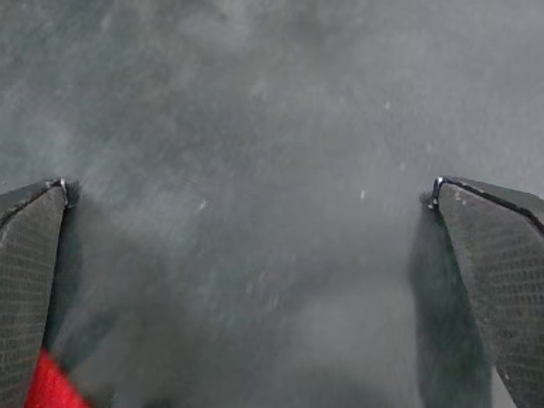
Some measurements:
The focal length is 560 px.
Give me the range from the camera to the spot at <67, 344>.
Answer:
92mm
Distance from the spot at <67, 344> to the spot at <159, 359>?
Answer:
16mm
The spot at <16, 326> — depth?
Answer:
75mm
Which sits closer to the camera, the spot at <359, 165> or the spot at <513, 360>, in this frame?
Answer:
The spot at <513, 360>
How far away from the viewer does the spot at <386, 190> sit?
Answer:
113mm
